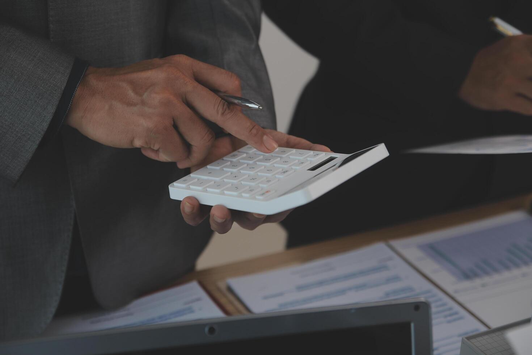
how far away is the white calculator at (272, 177) from the camera in this shot
No need to be exact.
Answer: I'd say 59 cm.
What's the range from the camera to the white paper document at (144, 311)? No need to be exact.
Answer: 74 cm, roughly.
Point (430, 69) or the silver pen at (238, 100): which one is nearer the camera?
Answer: The silver pen at (238, 100), by the look of it.
Assess if point (522, 237) is at a larger distance from the camera than point (81, 42). True or false?
Answer: True
Is point (400, 169) less than 200 cm out from the lens? True or false?
Answer: True
